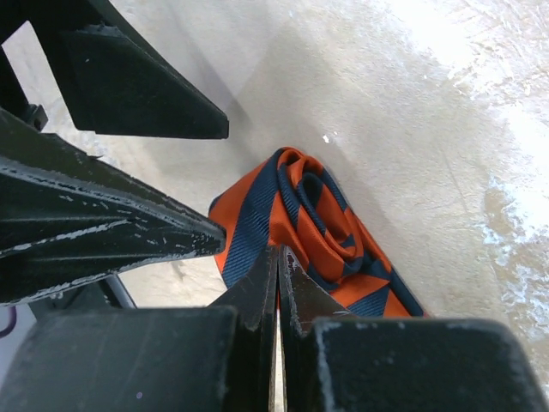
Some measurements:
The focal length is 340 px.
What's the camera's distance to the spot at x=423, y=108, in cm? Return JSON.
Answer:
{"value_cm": 15.8}
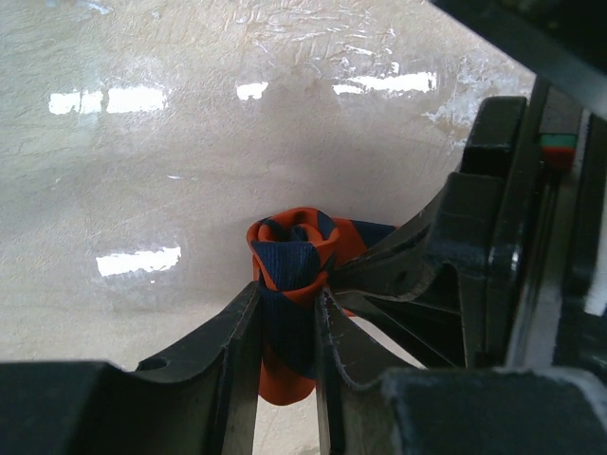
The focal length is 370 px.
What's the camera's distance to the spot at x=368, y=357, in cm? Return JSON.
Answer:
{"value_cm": 7.7}
